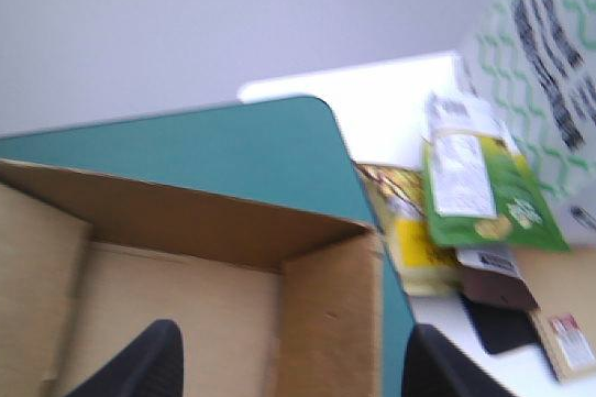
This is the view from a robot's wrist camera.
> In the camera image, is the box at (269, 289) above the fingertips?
yes
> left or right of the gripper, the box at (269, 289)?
left
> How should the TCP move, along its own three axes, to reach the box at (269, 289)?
left 16 mm / down 144 mm / forward 301 mm
